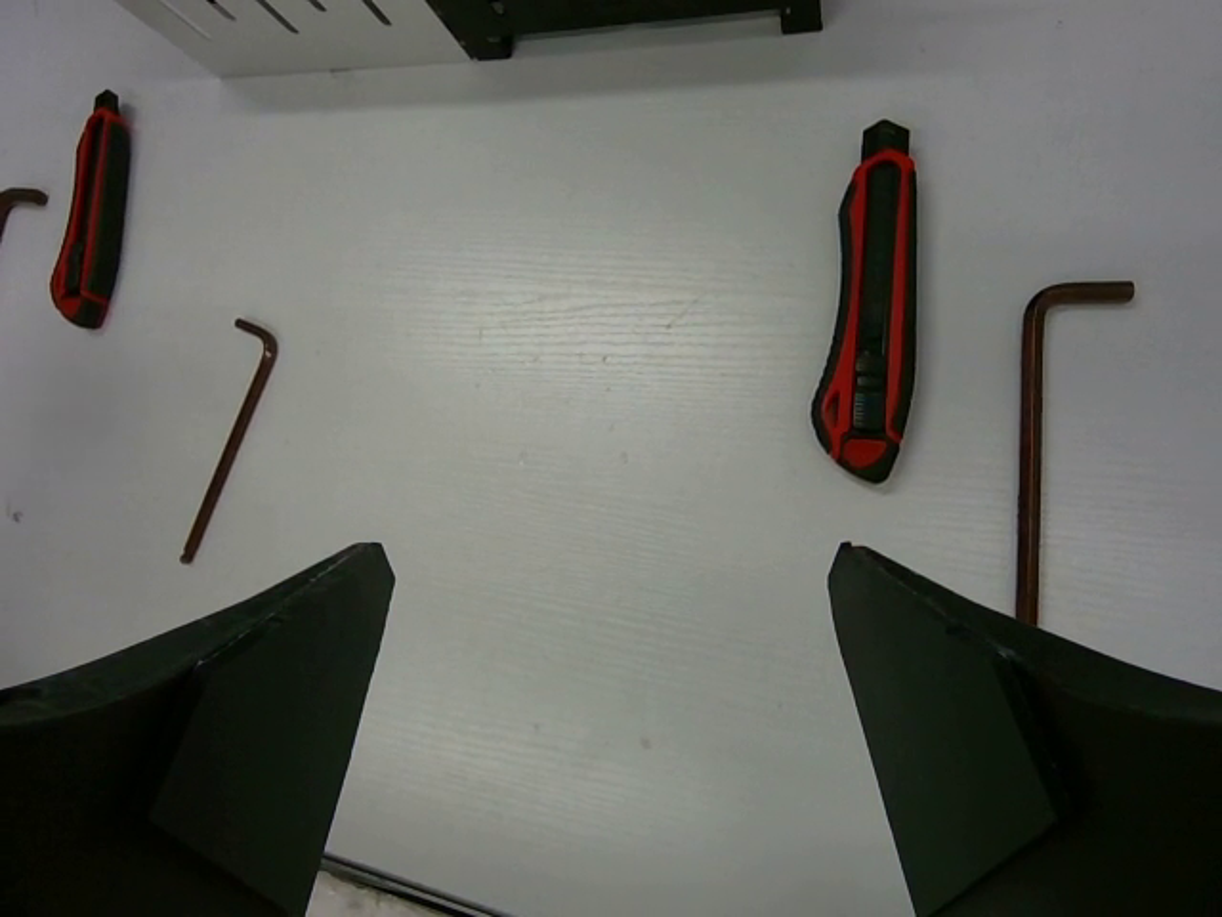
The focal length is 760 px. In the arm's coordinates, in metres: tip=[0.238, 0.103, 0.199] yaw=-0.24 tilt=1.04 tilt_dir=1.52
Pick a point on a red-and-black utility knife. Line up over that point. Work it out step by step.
Red-and-black utility knife: at (863, 400)
Spot straight below the gripper: (746, 566)
Gap right in the image ≈ 0.053 m
Gap up in the image ≈ 0.069 m
Image right, in the arm's axes = (cos(yaw), sin(yaw)) = (cos(-0.24), sin(-0.24)) = (0.971, -0.238)
Image up, in the arm's axes = (-sin(yaw), cos(yaw)) = (0.238, 0.971)
Move = gap right · image right + gap up · image up = 0.053 · (0.971, -0.238) + 0.069 · (0.238, 0.971) = (0.068, 0.054) m
Goal = tip + move = (0.238, 0.103) + (0.068, 0.054) = (0.306, 0.157) m
Distance to move = √(0.068² + 0.054²) = 0.087 m
Lined up to begin with (within 0.02 m)? 0.087 ≥ 0.02, so no
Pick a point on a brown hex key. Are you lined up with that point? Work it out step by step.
Brown hex key: at (264, 335)
Spot straight below the gripper: (746, 566)
Gap right in the image ≈ -0.276 m
Gap up in the image ≈ 0.134 m
Image right, in the arm's axes = (cos(yaw), sin(yaw)) = (cos(-0.24), sin(-0.24)) = (0.971, -0.238)
Image up, in the arm's axes = (-sin(yaw), cos(yaw)) = (0.238, 0.971)
Move = gap right · image right + gap up · image up = -0.276 · (0.971, -0.238) + 0.134 · (0.238, 0.971) = (-0.236, 0.196) m
Goal = tip + move = (0.238, 0.103) + (-0.236, 0.196) = (0.002, 0.299) m
Distance to move = √((-0.236)² + 0.196²) = 0.307 m
Lined up (within 0.02 m)? 0.307 ≥ 0.02, so no
